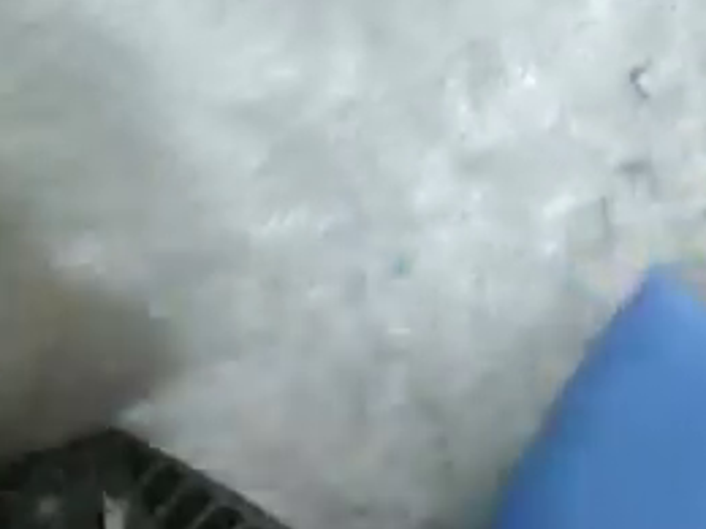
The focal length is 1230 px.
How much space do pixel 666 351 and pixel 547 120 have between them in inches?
0.93

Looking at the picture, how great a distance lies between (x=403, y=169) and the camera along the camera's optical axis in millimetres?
117

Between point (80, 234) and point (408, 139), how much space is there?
0.032m

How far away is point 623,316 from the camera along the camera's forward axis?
0.403ft

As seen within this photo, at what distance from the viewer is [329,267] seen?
119 mm

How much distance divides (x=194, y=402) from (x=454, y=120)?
0.121 feet

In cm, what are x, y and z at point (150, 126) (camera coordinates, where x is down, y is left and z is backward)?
(-1.3, 1.8, -11.2)

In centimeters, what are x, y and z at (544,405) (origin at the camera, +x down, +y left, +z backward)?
(1.4, -1.9, -12.7)

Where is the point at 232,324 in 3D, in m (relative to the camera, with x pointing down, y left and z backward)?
(0.006, 0.012, -0.119)

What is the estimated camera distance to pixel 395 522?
12.9cm

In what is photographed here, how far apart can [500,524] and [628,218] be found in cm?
3.4

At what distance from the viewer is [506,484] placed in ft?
0.424

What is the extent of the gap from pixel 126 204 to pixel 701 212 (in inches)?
2.14

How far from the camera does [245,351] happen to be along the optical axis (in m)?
0.120

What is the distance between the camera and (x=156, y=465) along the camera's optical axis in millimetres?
118

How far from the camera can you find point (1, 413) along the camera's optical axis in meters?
0.115

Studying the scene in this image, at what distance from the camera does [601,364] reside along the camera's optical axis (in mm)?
123

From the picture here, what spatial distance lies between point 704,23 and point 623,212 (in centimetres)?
1.8
